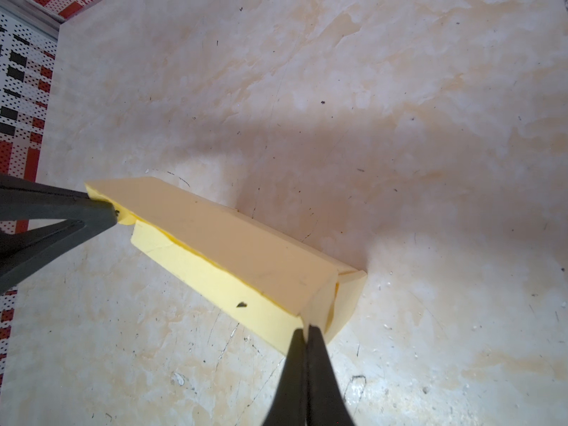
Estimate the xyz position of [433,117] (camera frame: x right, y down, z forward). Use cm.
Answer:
(12.4, -7.4, 18.6)

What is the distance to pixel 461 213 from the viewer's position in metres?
0.171

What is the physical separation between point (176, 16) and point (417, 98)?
361mm

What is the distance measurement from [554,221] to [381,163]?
4.73 inches

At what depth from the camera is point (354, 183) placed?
0.693 feet

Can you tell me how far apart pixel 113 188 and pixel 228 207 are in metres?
0.118

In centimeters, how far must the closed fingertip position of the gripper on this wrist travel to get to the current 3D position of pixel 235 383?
19.6

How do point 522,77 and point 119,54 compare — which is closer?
point 522,77

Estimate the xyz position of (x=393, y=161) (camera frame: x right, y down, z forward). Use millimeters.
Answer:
(95, -42, 198)

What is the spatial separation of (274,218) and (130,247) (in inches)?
8.86

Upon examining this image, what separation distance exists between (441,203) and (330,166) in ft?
0.318

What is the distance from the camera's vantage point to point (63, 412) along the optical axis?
1.223 ft

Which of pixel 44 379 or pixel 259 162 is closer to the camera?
pixel 259 162

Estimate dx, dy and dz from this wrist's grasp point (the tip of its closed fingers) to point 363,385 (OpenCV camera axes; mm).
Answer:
(58, 83, 97)

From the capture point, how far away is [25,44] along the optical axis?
0.537 metres

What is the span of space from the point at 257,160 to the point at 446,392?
9.74 inches

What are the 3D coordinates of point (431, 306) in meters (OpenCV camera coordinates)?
(0.112, 0.066, 0.175)

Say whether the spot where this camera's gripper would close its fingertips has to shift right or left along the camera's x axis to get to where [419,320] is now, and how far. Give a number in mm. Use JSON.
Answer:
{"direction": "right", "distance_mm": 98}

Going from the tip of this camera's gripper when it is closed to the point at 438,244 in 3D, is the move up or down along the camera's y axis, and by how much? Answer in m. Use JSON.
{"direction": "up", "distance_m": 0.025}

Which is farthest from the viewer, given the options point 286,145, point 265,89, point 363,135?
point 265,89

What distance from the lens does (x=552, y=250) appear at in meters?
0.145

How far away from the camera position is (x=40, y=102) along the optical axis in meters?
0.559

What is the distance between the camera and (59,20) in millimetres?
559

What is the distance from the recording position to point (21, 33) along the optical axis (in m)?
0.532

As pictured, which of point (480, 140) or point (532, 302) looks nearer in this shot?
point (532, 302)

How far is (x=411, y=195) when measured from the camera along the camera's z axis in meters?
0.188

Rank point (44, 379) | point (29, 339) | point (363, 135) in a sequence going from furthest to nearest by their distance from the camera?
point (29, 339) → point (44, 379) → point (363, 135)
